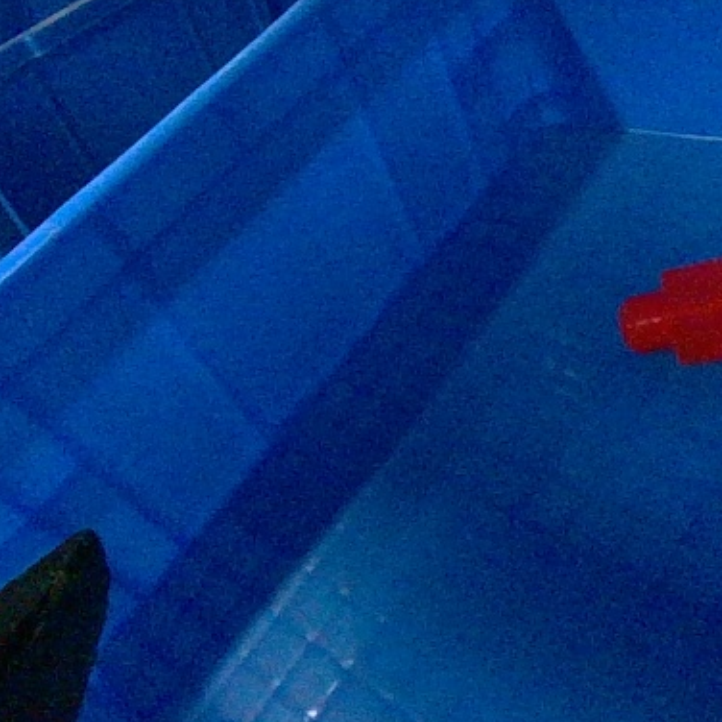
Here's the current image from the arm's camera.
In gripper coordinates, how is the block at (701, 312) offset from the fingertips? 12.1 centimeters to the right, 7.6 centimeters down, 19.4 centimeters forward
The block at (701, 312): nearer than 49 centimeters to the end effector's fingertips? Yes
